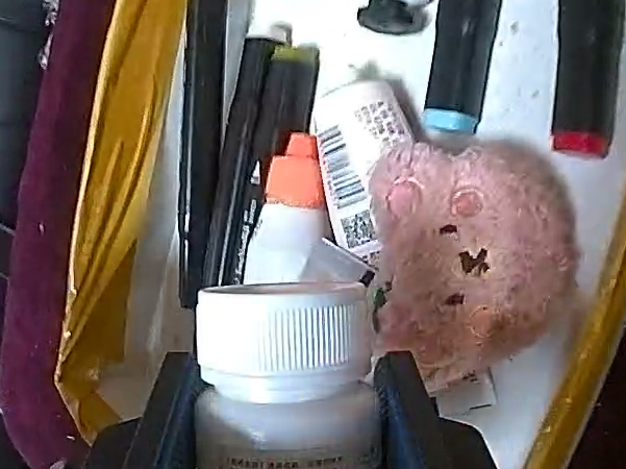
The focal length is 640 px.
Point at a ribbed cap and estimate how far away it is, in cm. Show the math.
Location: (273, 341)
Opposite edges: (196, 345), (370, 339)
Span in the image = sqrt((370 - 196)^2 + (345 - 339)^2) = 174 px
Real span: about 2.9 cm
Depth = focal length * real span / span in the image = 640 * 2.9 / 174 = 10.7 cm
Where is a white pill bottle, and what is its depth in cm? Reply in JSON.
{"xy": [284, 412], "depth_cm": 9.7}
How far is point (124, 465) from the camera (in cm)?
8.3
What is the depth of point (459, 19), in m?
0.165
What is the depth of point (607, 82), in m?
0.136
